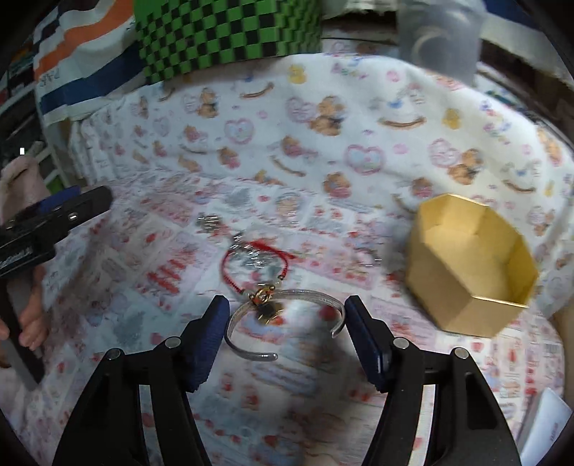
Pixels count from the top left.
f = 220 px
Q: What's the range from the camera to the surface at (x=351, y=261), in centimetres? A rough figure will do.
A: 16 centimetres.
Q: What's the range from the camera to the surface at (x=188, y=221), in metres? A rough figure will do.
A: 0.20 metres.
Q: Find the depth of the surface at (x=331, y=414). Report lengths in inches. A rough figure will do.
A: 4 inches.
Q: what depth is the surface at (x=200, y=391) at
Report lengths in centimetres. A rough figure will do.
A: 10 centimetres.
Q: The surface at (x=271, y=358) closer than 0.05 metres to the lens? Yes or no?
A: No.
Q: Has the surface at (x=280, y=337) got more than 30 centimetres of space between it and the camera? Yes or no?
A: No.
